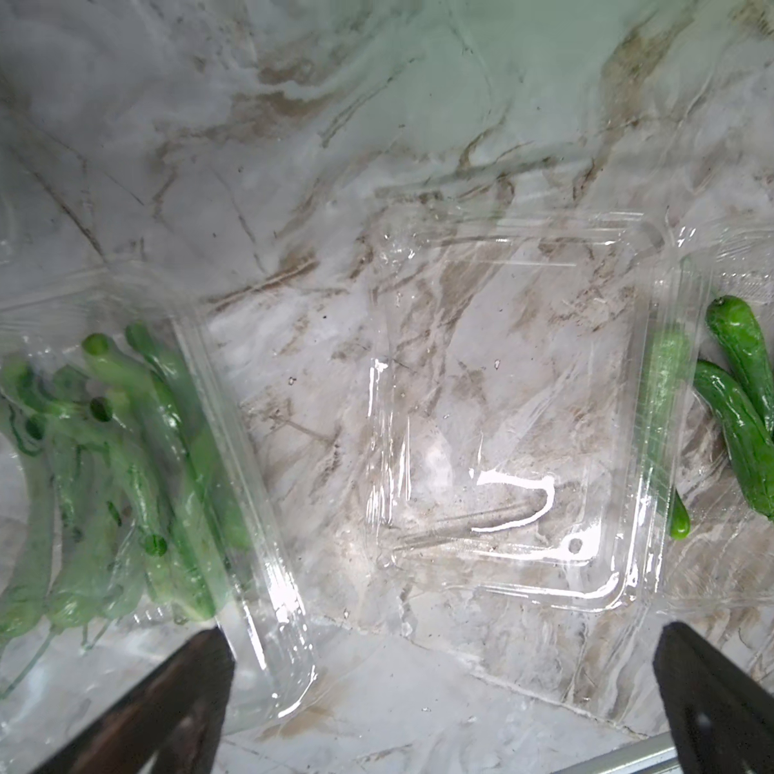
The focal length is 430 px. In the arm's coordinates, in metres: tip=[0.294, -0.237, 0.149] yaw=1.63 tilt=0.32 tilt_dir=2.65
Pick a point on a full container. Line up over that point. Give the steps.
Full container: at (262, 536)
Going straight down, the gripper lands at: (401, 449)
Offset right in the image ≈ -0.073 m
Offset up in the image ≈ -0.040 m
Image right, in the arm's axes = (cos(yaw), sin(yaw)) = (cos(1.63), sin(1.63)) = (-0.059, 0.998)
Image up, in the arm's axes = (-sin(yaw), cos(yaw)) = (-0.998, -0.059)
Move = offset right × image right + offset up × image up = -0.073 × (-0.059, 0.998) + (-0.040) × (-0.998, -0.059) = (0.044, -0.070) m
Target = tip + move = (0.294, -0.237) + (0.044, -0.070) = (0.338, -0.307) m
Distance to move = √(0.044² + (-0.070)²) = 0.083 m
Lined up to begin with (within 0.02 m)? 0.083 ≥ 0.02, so no
